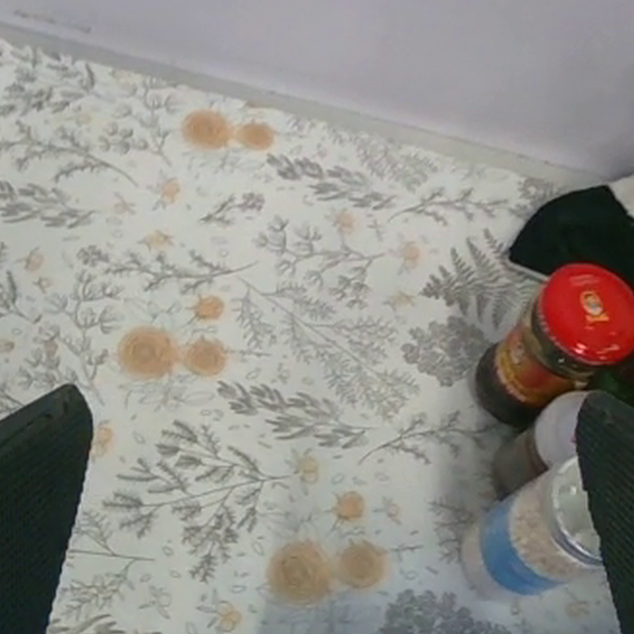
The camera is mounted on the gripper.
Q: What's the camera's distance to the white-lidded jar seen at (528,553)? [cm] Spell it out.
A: Forty-six centimetres
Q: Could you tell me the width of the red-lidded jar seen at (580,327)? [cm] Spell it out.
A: Six centimetres
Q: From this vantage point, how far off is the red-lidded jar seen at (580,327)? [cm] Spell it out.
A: Fifty centimetres
